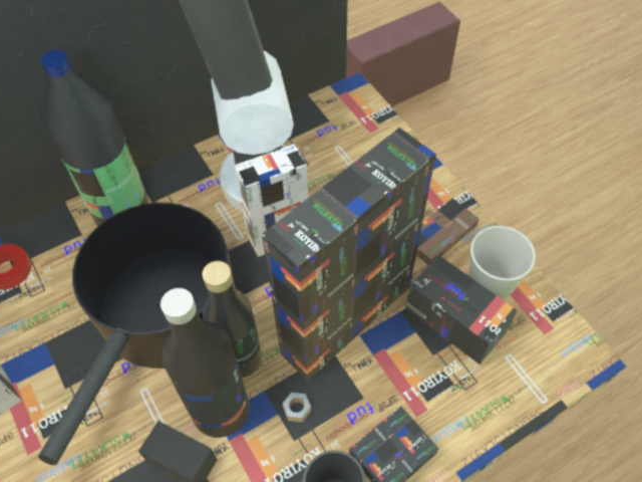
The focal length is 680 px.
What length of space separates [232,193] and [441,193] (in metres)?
0.33

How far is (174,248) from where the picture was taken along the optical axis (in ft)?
3.40

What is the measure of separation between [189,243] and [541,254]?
1302mm

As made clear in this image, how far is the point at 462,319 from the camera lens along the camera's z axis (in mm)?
893

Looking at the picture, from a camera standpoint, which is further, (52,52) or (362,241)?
(52,52)

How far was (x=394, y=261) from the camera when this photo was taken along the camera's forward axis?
87.6cm

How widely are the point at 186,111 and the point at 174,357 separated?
22.81 inches

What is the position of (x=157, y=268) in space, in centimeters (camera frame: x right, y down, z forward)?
(-24.1, 4.1, 102.1)

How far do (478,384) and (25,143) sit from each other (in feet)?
2.48

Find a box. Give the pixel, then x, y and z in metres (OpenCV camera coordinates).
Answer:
(459, 308), at (0.185, 0.090, 0.902)

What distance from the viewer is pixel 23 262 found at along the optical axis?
101.2cm

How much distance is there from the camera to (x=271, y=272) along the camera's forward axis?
74.8cm

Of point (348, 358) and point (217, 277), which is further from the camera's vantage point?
point (348, 358)

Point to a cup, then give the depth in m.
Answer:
(501, 259), 0.989 m

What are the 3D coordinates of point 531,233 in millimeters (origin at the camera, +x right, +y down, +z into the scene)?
(638, -23, 2047)

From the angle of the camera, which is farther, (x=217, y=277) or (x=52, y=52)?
(x=52, y=52)

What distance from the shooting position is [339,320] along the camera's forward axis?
86.3cm

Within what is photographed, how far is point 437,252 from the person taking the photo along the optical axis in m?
1.01

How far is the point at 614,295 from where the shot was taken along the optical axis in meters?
1.93
